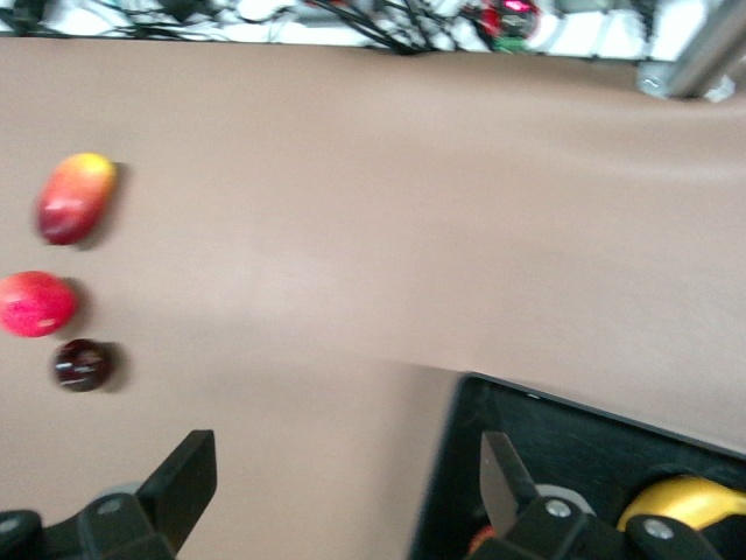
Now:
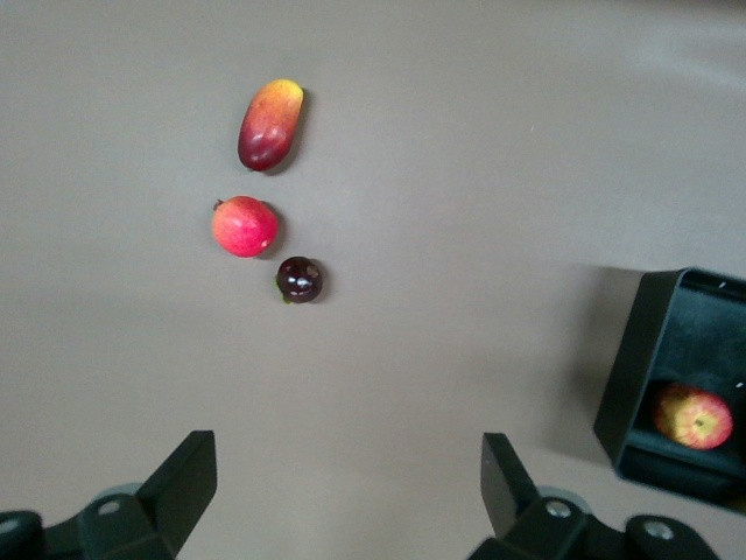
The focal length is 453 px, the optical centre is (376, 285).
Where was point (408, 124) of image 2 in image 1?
[218, 200]
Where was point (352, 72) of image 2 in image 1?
[169, 148]
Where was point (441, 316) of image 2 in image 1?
[237, 416]
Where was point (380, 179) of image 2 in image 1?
[186, 257]
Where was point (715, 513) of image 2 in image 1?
out of view
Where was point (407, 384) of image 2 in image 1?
hidden
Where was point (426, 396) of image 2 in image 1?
[215, 514]
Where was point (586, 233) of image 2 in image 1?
[400, 326]
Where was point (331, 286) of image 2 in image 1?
[127, 373]
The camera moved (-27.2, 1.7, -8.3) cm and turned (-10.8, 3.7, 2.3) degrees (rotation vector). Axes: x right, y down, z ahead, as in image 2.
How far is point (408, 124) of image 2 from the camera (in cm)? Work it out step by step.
In image 1: (218, 200)
Lens distortion: small
Without the rotation = (218, 200) rotated by (10.8, -3.7, -2.3) degrees = (169, 111)
Parallax in x = 169 - 408 = -239 px
Pixels from centre = 169 - 376 = -207 px
Depth = (focal length * move right - pixels from centre * move ahead) / parallax = (453 * (-27.2) - (-207) * (-8.3)) / (-239) = (-12321.6 - 1718.1) / (-239) = -14039.7 / (-239) = 58.7 cm
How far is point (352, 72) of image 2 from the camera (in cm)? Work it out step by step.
In image 1: (169, 148)
Lens distortion: small
Without the rotation = (169, 148) rotated by (10.8, -3.7, -2.3) degrees = (106, 51)
Parallax in x = 106 - 352 = -246 px
Pixels from centre = 106 - 376 = -270 px
Depth = (focal length * move right - pixels from centre * move ahead) / parallax = (453 * (-27.2) - (-270) * (-8.3)) / (-246) = (-12321.6 - 2241) / (-246) = -14562.6 / (-246) = 59.2 cm
